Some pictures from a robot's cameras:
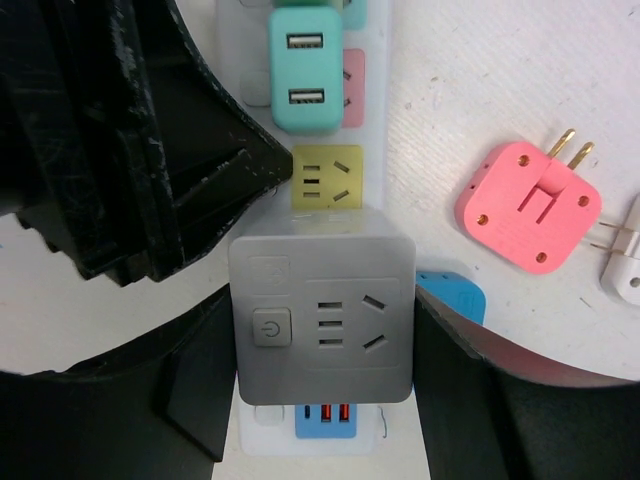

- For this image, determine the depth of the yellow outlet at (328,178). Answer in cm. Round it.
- approximately 18 centimetres
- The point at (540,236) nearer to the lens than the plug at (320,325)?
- no
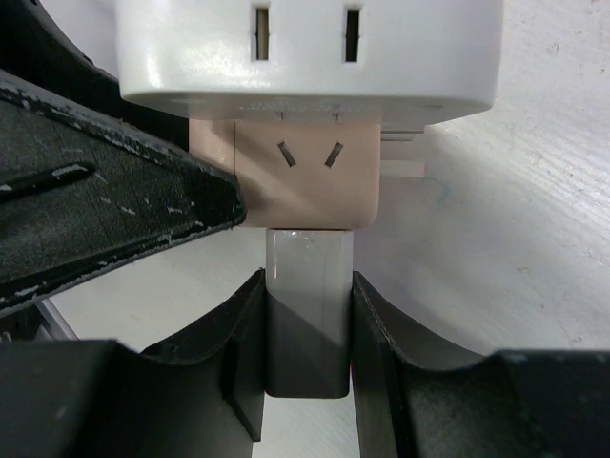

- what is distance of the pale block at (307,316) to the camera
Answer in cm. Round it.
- approximately 12 centimetres
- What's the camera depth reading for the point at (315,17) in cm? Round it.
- approximately 7 centimetres
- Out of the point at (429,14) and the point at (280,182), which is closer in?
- the point at (429,14)
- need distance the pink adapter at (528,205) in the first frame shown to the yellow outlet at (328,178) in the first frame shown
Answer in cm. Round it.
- approximately 11 centimetres
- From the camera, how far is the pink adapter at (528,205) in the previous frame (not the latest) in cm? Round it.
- approximately 20 centimetres
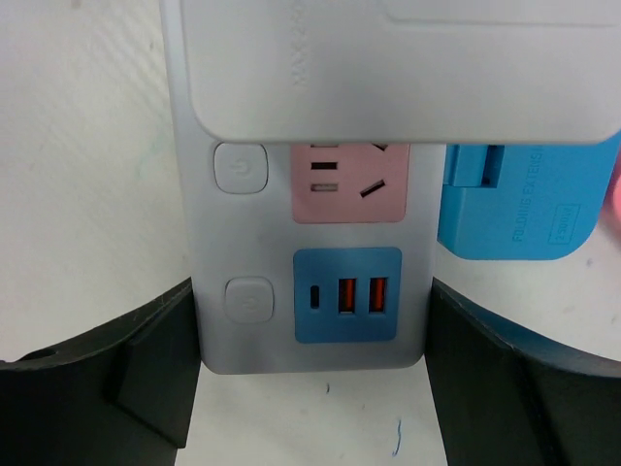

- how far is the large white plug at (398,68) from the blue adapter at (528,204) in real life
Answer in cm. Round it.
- approximately 8 centimetres
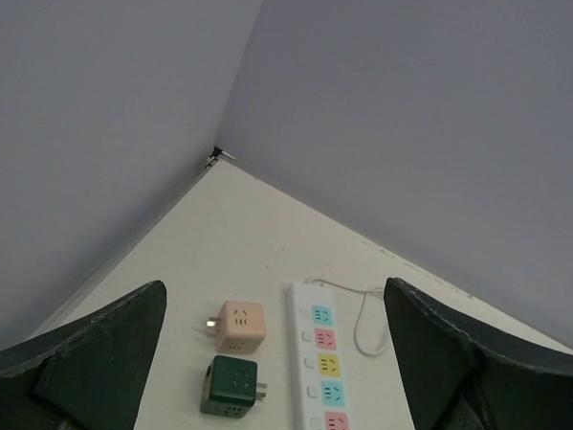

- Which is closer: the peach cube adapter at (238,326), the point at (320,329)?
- the peach cube adapter at (238,326)
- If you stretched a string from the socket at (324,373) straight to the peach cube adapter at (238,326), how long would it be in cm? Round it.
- approximately 15 centimetres
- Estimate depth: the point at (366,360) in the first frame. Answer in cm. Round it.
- approximately 13 centimetres
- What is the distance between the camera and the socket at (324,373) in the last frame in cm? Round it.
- approximately 53 centimetres
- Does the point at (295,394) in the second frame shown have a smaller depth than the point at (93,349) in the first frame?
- yes
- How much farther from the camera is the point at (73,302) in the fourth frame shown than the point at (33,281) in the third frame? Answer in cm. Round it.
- 35 centimetres
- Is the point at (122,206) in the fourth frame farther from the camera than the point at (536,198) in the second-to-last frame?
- yes
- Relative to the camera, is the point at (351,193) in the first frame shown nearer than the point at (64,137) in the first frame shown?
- no
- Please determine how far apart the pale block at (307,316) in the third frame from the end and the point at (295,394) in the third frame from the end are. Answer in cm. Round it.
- approximately 3 centimetres
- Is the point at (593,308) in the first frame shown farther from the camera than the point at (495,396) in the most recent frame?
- yes
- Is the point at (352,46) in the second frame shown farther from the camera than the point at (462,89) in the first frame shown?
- no
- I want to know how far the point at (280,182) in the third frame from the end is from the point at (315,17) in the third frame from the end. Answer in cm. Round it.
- approximately 5 centimetres
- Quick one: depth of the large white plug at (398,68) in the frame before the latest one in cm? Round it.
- approximately 7 centimetres
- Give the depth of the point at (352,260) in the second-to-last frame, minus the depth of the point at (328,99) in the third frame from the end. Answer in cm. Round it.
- 3 centimetres
